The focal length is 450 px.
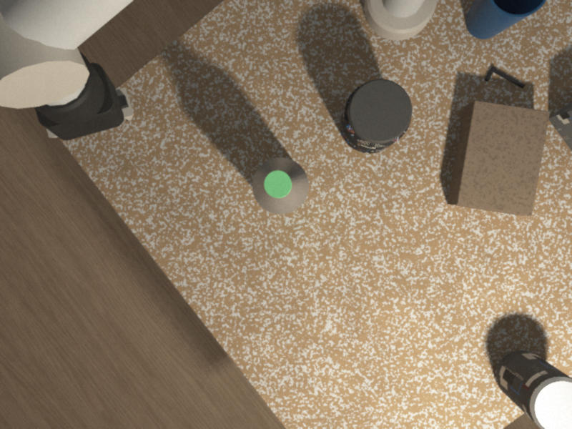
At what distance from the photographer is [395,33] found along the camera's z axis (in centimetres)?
63.0

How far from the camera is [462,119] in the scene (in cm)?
65.5

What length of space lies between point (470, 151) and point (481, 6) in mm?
186

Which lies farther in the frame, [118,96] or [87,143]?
[87,143]

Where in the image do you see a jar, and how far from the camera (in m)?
(375, 116), 0.562 m

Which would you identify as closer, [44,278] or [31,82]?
[31,82]

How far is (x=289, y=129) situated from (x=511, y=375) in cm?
46.5

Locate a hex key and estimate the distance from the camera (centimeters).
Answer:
(503, 76), 65.0 centimeters

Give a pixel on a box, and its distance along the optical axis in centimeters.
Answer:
(498, 158), 61.5 centimeters

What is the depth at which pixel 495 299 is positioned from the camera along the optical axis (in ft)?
2.179

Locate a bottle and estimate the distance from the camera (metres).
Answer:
[280, 186], 0.494 metres

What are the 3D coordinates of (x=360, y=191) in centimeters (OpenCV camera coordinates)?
(11.0, -3.5, 66.8)

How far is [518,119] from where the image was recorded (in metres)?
0.612

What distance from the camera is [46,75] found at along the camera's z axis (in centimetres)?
34.5

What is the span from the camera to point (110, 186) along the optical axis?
2.246 ft

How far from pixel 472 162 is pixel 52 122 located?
52.0cm

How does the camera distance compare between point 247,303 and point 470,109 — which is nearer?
point 470,109

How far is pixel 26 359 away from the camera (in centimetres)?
166.8

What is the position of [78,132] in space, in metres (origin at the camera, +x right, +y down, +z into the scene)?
(-0.231, -0.091, 0.499)

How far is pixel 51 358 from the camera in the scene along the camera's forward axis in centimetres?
166.4

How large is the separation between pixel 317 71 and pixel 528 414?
544mm
